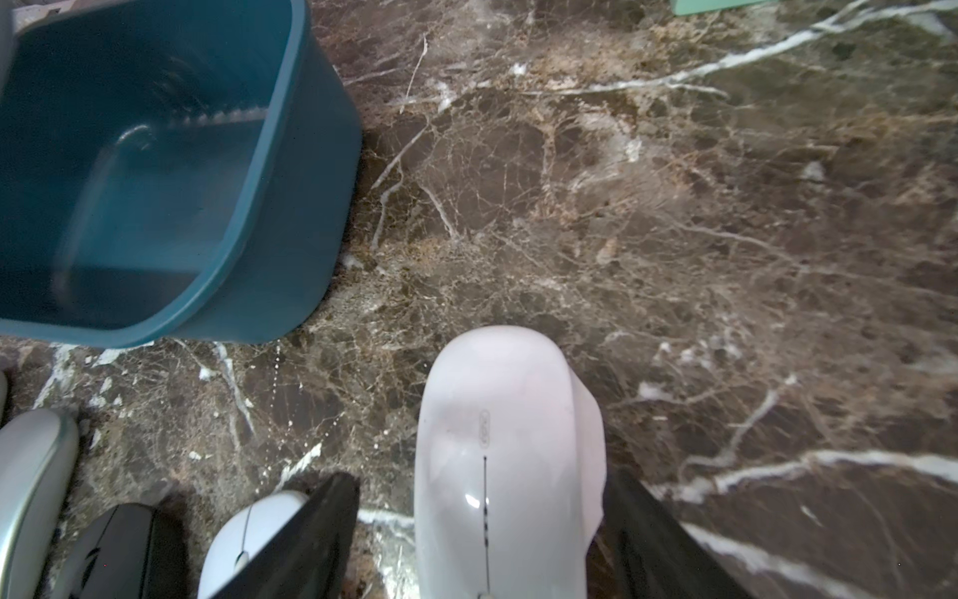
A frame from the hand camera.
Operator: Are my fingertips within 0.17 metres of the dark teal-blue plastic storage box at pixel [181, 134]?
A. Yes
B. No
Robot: B.
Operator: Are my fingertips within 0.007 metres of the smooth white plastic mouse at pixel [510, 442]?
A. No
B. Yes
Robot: A.
